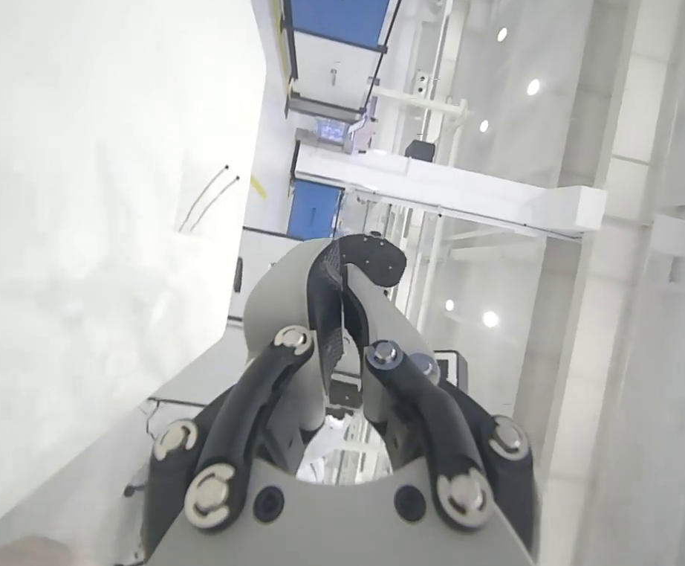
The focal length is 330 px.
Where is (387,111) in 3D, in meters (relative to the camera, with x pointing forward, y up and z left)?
(4.006, 2.219, -0.568)

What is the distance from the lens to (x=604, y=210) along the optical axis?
8.574 feet

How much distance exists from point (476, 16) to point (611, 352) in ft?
13.419

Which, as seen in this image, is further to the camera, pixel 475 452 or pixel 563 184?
pixel 563 184

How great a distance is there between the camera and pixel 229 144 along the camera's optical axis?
0.569 meters

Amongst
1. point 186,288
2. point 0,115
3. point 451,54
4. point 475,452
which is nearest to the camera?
point 475,452

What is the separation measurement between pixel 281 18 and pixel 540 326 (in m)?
3.340

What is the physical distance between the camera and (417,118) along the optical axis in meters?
4.061

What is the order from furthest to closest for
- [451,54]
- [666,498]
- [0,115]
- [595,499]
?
[451,54], [595,499], [666,498], [0,115]

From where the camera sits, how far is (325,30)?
1.997 metres

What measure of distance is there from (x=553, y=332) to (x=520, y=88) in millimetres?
2569

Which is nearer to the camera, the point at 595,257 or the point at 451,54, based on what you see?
the point at 595,257

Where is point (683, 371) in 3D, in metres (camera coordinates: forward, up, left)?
(2.355, -0.550, -2.235)

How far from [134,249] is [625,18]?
4.091 metres

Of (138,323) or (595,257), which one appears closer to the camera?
(138,323)

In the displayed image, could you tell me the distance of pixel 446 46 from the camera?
397.4 centimetres

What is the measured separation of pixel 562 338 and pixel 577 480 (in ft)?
3.573

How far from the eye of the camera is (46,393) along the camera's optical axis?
0.835 feet

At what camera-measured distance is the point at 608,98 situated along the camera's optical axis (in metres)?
2.729

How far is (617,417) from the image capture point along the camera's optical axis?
8.916ft

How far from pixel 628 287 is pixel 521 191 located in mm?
1120

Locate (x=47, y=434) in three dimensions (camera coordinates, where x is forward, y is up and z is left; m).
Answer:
(0.269, -0.116, 0.234)

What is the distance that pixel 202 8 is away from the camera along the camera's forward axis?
1.094ft
